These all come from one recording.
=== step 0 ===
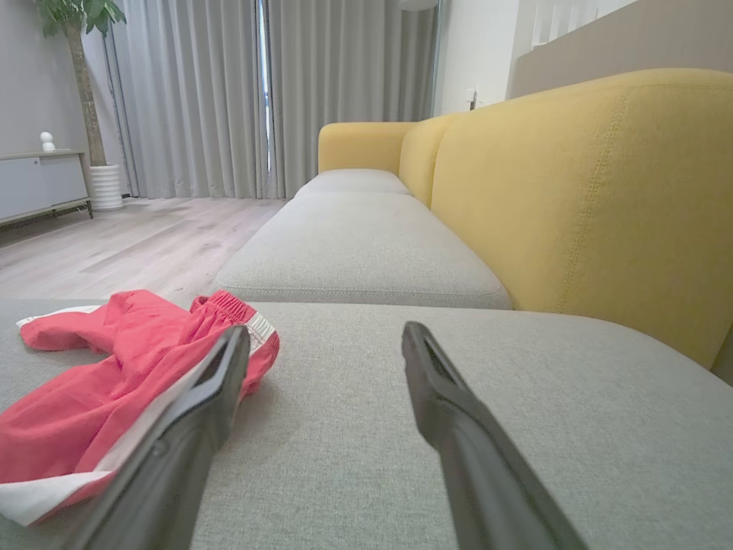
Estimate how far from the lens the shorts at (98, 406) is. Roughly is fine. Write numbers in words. Twenty-two centimetres.
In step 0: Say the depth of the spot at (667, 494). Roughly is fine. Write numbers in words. Twenty-four centimetres.
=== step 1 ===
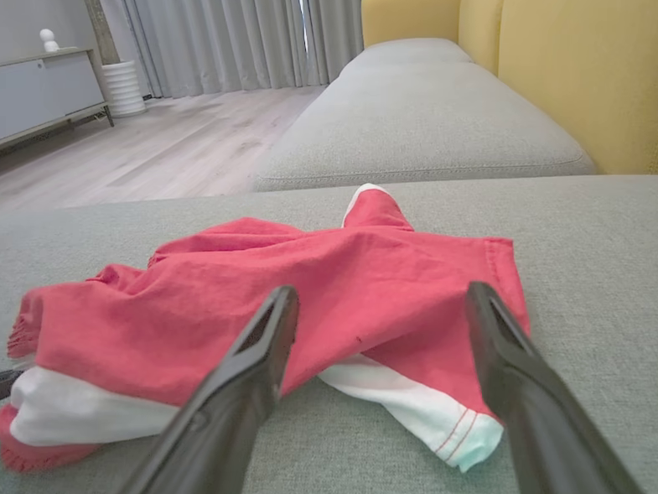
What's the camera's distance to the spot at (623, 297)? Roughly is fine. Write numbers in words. Twenty-four centimetres.
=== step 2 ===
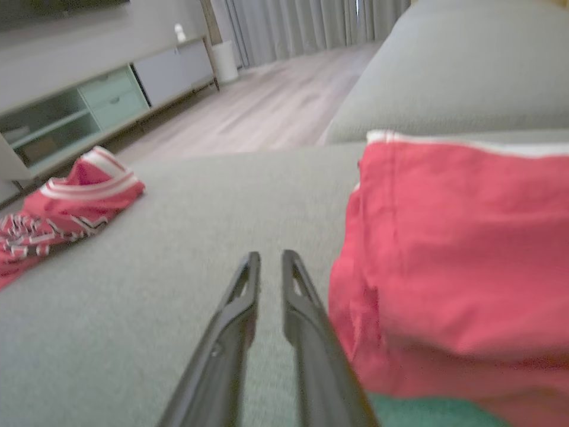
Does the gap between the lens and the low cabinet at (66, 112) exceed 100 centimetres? Yep.
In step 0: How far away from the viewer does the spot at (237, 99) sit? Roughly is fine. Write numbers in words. Three hundred forty-nine centimetres.
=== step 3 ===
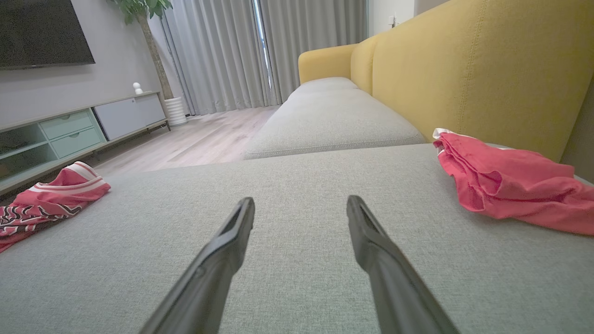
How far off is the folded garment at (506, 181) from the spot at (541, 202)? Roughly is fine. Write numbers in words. Four centimetres.
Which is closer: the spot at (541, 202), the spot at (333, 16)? The spot at (541, 202).
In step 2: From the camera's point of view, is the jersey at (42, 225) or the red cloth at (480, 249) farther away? The jersey.
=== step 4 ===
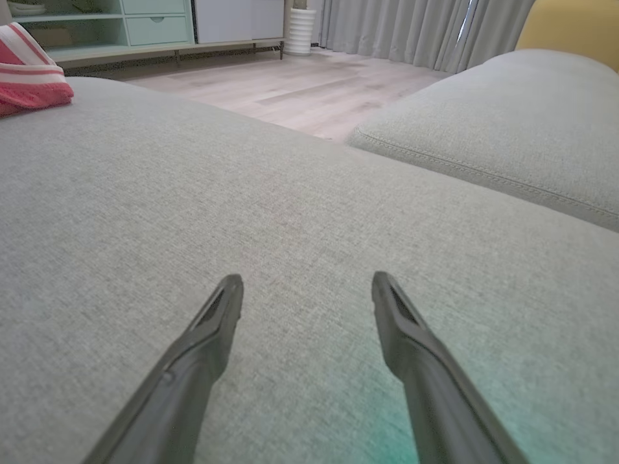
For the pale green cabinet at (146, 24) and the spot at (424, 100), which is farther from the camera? The pale green cabinet at (146, 24).
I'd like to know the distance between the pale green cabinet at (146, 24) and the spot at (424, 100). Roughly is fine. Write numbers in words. One hundred ninety-eight centimetres.
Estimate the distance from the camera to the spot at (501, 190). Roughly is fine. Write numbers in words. Forty centimetres.
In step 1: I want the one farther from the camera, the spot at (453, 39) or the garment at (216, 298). The spot at (453, 39).
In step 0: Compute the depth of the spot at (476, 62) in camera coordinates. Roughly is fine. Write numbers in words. Two hundred twenty-five centimetres.
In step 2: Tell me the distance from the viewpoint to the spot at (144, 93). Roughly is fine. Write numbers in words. Two hundred twenty-one centimetres.
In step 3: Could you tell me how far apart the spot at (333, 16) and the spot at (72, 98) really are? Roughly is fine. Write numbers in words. Three hundred twenty-three centimetres.
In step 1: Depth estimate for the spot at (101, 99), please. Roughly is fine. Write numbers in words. Two hundred ninety-two centimetres.
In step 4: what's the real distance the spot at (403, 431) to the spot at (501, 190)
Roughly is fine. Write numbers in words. Thirty-nine centimetres.
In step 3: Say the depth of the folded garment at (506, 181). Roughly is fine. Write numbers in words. Twenty-two centimetres.
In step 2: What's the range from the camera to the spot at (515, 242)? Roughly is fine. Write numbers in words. Thirteen centimetres.
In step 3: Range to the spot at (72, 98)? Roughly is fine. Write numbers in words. Two hundred eleven centimetres.
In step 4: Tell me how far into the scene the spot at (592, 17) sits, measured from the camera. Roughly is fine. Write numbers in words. One hundred eighty-seven centimetres.
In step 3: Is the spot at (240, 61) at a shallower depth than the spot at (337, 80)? Nope.
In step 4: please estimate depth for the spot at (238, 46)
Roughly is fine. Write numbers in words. Two hundred ninety-three centimetres.
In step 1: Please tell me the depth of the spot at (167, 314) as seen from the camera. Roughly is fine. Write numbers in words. Twenty centimetres.
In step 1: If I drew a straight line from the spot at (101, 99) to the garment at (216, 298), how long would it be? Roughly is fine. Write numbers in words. Three hundred twenty-three centimetres.
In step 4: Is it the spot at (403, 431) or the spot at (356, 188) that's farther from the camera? The spot at (356, 188).
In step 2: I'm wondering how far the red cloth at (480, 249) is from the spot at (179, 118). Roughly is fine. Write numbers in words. Two hundred sixty-four centimetres.
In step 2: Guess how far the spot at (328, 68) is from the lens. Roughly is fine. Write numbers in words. Two hundred sixty centimetres.
